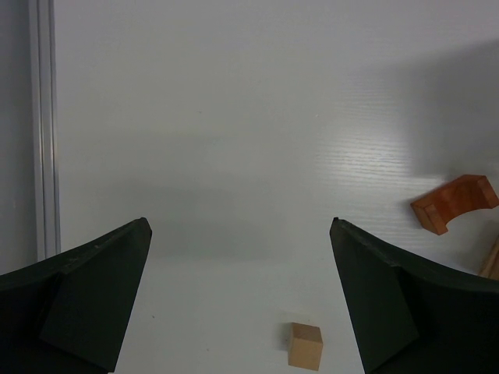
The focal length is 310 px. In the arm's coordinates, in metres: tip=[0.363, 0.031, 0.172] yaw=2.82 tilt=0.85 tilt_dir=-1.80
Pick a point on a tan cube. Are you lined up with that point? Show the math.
Tan cube: pixel (306, 340)
Spot straight below the gripper: (261, 202)
Offset right in the image ≈ 0.043 m
Offset up in the image ≈ -0.132 m
Image right, in the arm's axes = (cos(yaw), sin(yaw)) = (cos(2.82), sin(2.82)) = (-0.949, 0.316)
Image up, in the arm's axes = (-sin(yaw), cos(yaw)) = (-0.316, -0.949)
Move = offset right * image right + offset up * image up = 0.043 * (-0.949, 0.316) + (-0.132) * (-0.316, -0.949) = (0.001, 0.139) m
Goal = tip + move = (0.363, 0.031) + (0.001, 0.139) = (0.364, 0.170) m
Distance to move = sqrt(0.001^2 + 0.139^2) = 0.139 m
Lined up (within 0.02 m)? 0.139 >= 0.02, so no
